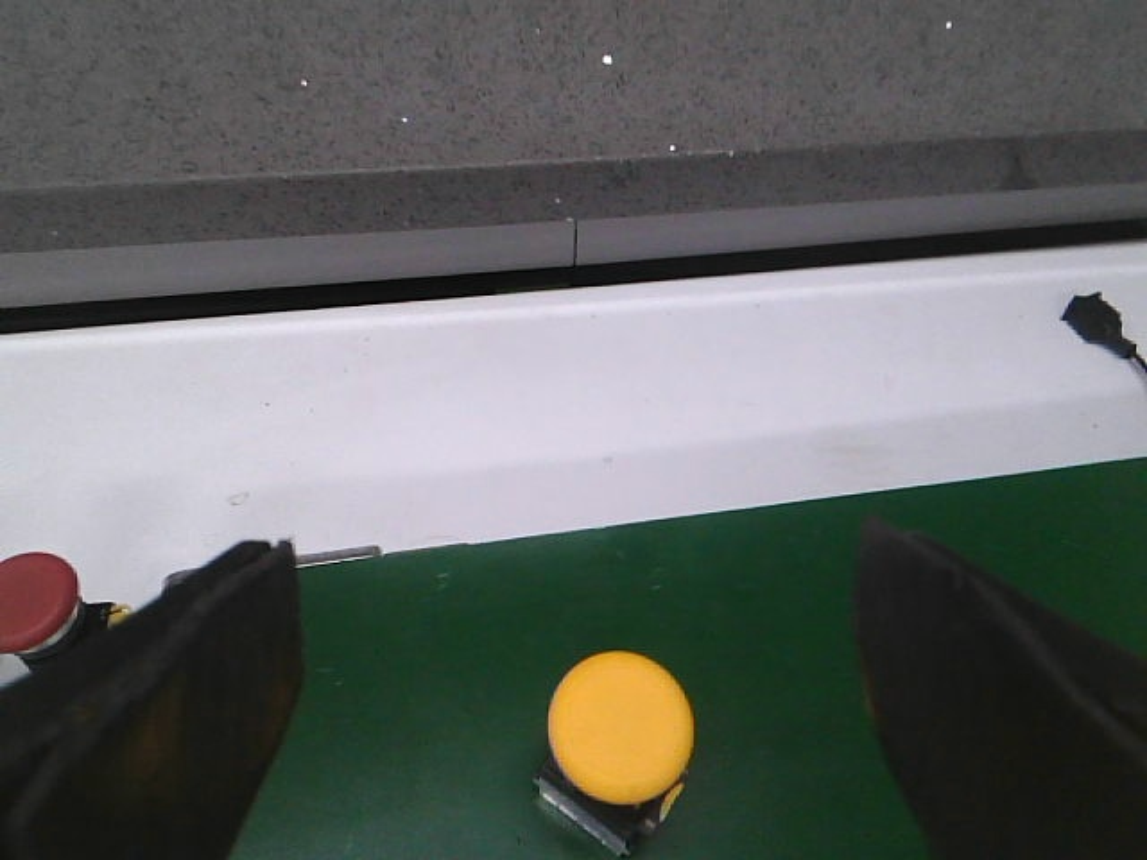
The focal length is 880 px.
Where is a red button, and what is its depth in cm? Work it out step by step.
Location: (38, 581)
Edges: (39, 552), (39, 644)
Size in pixels = 644 - 552 = 92 px
True size ≈ 3.3 cm
Distance from the camera = focal length * true size / size in pixels = 880 * 3.3 / 92 = 31.6 cm
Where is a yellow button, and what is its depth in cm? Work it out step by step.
Location: (619, 708)
Edges: (620, 651), (620, 803)
Size in pixels = 803 - 651 = 152 px
True size ≈ 4.0 cm
Distance from the camera = focal length * true size / size in pixels = 880 * 4.0 / 152 = 23.2 cm
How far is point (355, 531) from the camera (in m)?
0.412
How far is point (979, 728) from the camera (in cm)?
8.4
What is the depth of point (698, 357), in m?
0.481
